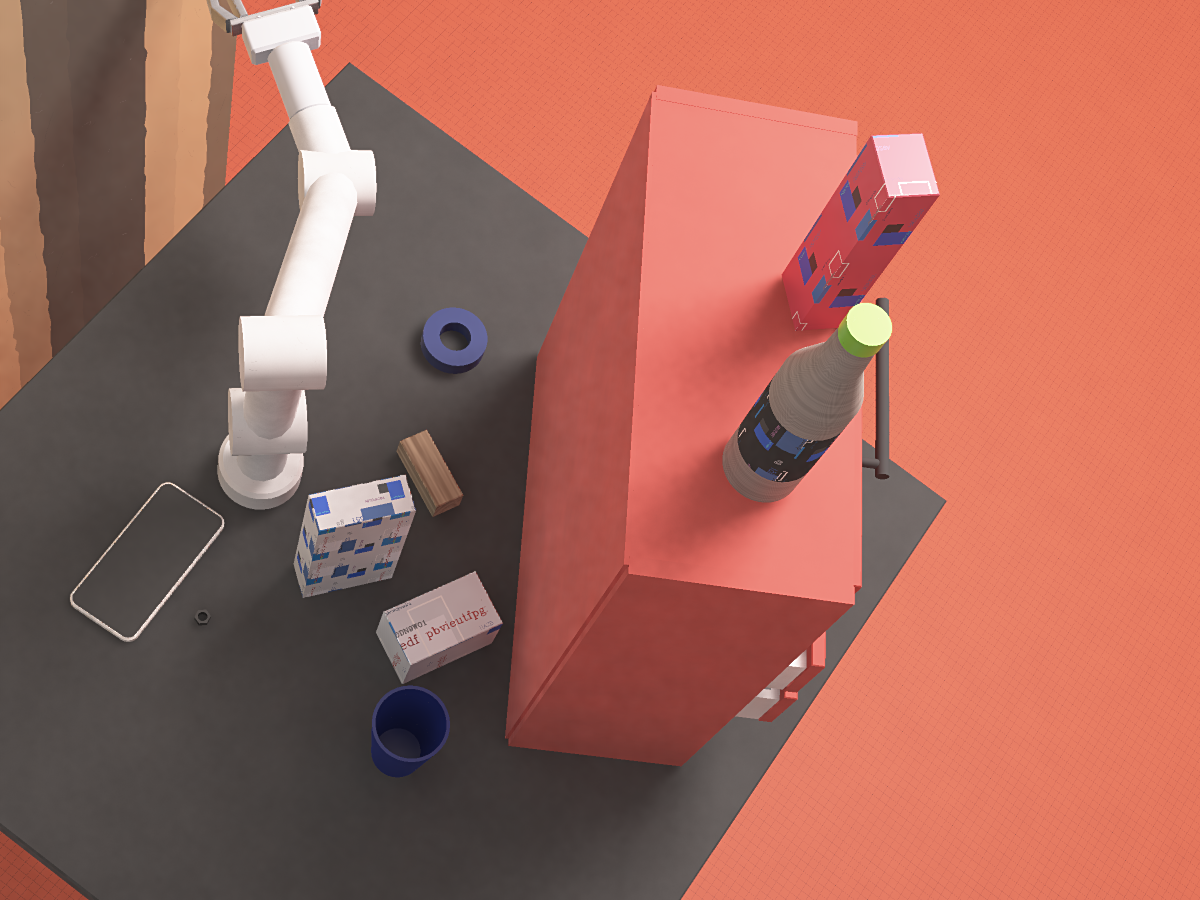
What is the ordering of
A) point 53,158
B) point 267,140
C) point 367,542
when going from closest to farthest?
point 367,542 → point 53,158 → point 267,140

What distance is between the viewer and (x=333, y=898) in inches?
66.48

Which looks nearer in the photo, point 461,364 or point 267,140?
point 461,364

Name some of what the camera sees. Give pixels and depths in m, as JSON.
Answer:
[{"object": "bottle", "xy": [804, 408], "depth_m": 1.256}, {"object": "cup", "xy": [407, 730], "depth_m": 1.758}]

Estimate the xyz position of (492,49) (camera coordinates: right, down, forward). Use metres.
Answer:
(-0.182, -0.679, 3.218)

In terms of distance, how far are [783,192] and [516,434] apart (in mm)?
504

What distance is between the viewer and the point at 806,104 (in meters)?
3.317

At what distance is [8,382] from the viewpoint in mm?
2235

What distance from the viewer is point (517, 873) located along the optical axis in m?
1.733

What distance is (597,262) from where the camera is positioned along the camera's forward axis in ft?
5.421

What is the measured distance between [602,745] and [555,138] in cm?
162.8

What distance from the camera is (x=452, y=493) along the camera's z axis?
1836mm

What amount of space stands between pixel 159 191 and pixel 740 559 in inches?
45.61

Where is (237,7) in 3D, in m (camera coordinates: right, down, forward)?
(-0.342, -0.417, 1.790)

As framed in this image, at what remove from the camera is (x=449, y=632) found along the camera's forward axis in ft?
5.715

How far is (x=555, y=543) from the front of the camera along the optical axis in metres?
1.655

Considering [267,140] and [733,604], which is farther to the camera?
[267,140]

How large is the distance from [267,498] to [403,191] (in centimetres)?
38.8
